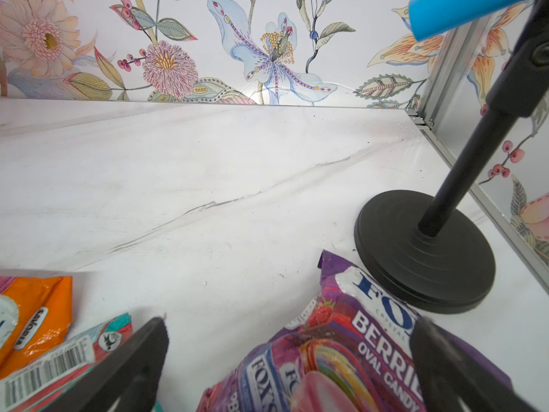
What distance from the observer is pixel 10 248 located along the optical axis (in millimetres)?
224

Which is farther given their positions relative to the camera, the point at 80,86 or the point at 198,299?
the point at 80,86

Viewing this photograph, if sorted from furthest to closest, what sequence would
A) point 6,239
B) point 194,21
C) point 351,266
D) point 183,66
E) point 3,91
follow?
point 3,91, point 183,66, point 194,21, point 6,239, point 351,266

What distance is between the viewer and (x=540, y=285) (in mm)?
200

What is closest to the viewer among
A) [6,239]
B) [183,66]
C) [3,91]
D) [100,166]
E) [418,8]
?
[418,8]

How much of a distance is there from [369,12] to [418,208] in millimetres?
314

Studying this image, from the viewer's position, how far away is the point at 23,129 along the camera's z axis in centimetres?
34.9

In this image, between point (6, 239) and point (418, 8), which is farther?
point (6, 239)

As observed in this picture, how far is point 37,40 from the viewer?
400 millimetres

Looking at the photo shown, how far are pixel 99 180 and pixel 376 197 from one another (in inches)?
11.70

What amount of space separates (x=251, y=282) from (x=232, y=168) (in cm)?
14.1

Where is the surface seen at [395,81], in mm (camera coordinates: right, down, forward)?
(221, -212, 430)

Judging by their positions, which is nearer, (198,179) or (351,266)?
(351,266)

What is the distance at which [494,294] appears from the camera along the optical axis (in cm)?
19.6

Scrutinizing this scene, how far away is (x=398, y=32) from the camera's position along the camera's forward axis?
37.9 cm

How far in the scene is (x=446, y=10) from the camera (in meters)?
0.12

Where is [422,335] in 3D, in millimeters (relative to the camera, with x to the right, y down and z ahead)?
(52, 43, 88)

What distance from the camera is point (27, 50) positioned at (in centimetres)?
40.9

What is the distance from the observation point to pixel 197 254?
221 mm

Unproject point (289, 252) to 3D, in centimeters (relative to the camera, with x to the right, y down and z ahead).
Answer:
(1.3, 3.7, 22.2)

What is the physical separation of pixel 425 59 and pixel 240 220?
41.5 cm

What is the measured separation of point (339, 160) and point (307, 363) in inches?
9.11

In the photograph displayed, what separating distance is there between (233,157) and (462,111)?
1.224 feet
